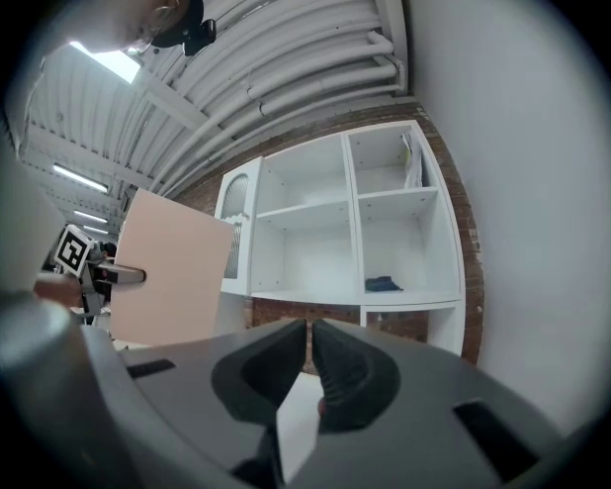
Operator: Say the depth of the spot at pixel (210, 146).
Robot: 1.168 meters
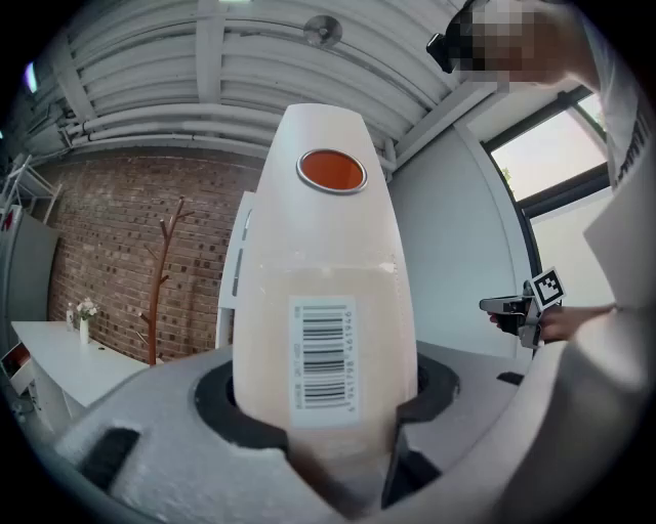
Operator: Say the depth of the spot at pixel (252, 199).
Robot: 0.803 meters
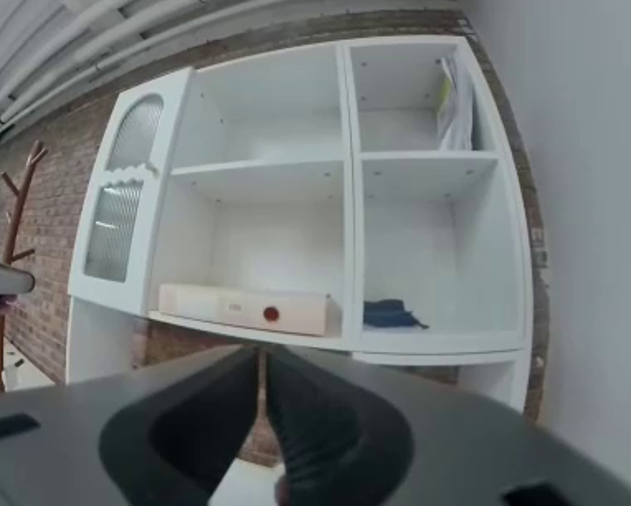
Operator: Say the depth of the spot at pixel (298, 101).
Robot: 0.661 meters
